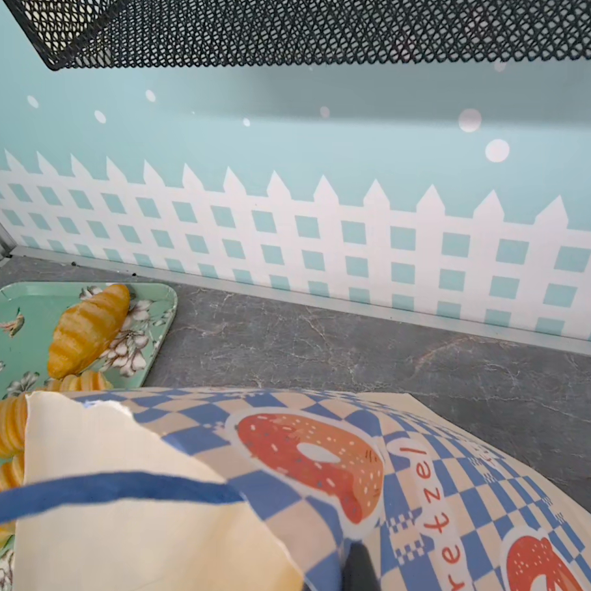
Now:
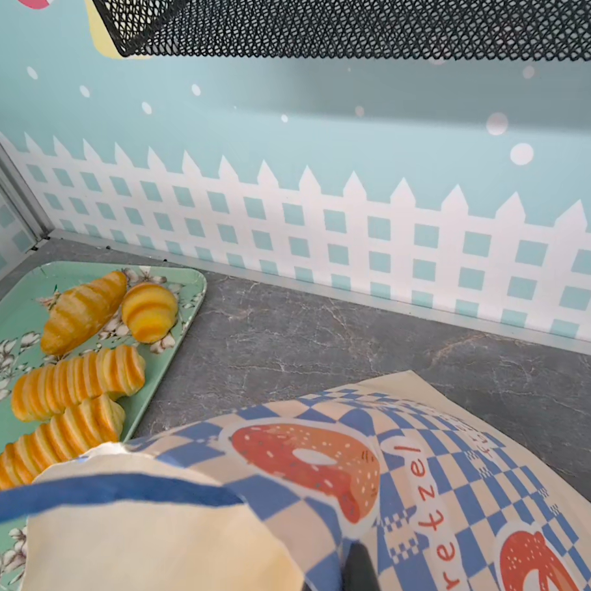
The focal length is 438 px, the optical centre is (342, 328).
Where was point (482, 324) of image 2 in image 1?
[466, 325]
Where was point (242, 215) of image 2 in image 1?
[211, 224]
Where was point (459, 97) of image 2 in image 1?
[428, 93]
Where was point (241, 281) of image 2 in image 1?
[214, 293]
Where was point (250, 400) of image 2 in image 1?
hidden
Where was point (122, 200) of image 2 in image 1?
[84, 213]
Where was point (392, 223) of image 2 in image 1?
[367, 226]
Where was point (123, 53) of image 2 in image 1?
[52, 66]
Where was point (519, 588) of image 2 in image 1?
moved
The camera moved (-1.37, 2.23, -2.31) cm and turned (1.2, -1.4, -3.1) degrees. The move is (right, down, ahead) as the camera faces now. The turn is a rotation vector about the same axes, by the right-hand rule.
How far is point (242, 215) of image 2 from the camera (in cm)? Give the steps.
Same point in image 1: (211, 224)
Lens distortion: small, but non-square pixels can throw off triangulation
Depth by eye ≈ 62.3 cm
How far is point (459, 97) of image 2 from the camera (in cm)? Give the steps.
Same point in image 1: (428, 93)
Lens distortion: small, but non-square pixels can throw off triangulation
Depth by eye ≈ 41.2 cm
